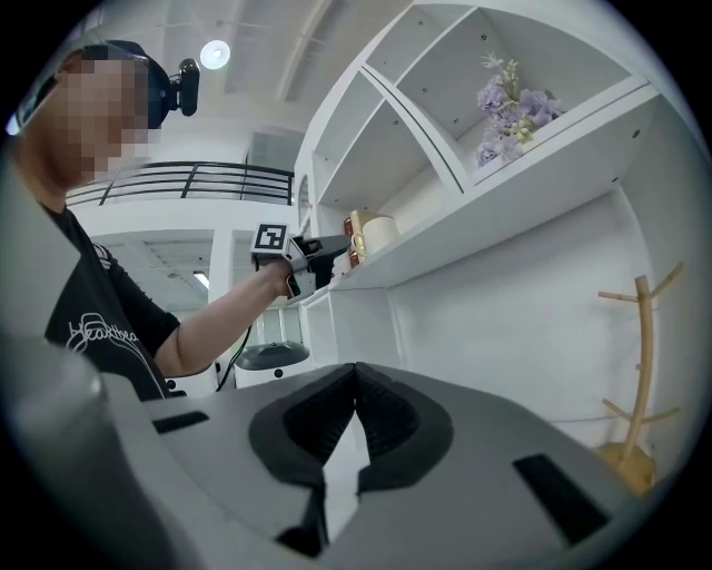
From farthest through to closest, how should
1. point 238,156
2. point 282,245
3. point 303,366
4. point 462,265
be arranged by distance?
point 238,156 > point 303,366 > point 462,265 > point 282,245

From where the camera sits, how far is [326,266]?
0.362 metres

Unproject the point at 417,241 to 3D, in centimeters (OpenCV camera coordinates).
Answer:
(9.4, -6.5, 24.7)

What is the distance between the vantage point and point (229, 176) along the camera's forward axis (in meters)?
1.997

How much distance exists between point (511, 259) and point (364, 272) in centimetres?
32.7

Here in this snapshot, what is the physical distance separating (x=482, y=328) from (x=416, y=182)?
0.476 meters

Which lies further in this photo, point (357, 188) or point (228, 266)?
point (228, 266)

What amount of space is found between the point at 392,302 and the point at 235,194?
2846mm

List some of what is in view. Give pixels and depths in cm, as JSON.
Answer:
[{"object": "cup", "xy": [381, 234], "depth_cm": 35.7}]

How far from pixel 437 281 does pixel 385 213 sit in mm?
334

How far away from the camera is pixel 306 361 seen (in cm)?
99.5

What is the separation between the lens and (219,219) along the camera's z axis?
1569 millimetres

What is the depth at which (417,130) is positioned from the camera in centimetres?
20.0

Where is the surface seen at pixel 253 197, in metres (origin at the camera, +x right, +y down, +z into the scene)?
(-1.597, -1.314, 2.186)

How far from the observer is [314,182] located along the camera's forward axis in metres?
0.579

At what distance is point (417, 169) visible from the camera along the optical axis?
18.12 inches

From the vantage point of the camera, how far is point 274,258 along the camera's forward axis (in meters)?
0.296
